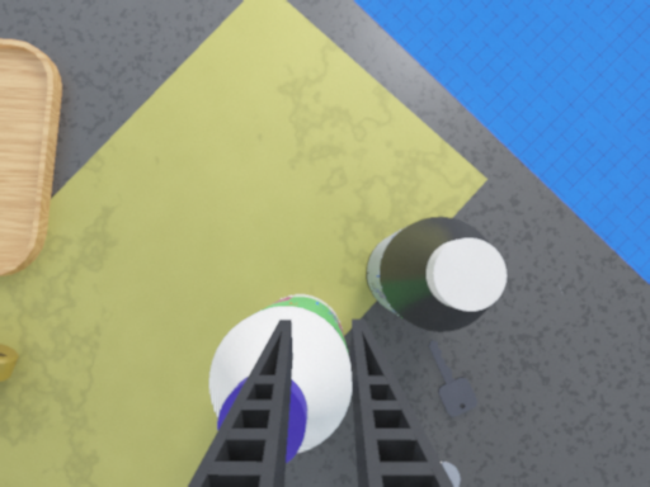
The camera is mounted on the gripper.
You point straight at the bottle at pixel x=311, y=368 after moving 0.4 cm left and 4.4 cm down.
The spot at pixel x=42, y=152 lies roughly 30.9 cm from the fingertips.
The spot at pixel x=559, y=414 lies to the gripper's right.
The bottle at pixel x=447, y=273 is positioned to the gripper's right.
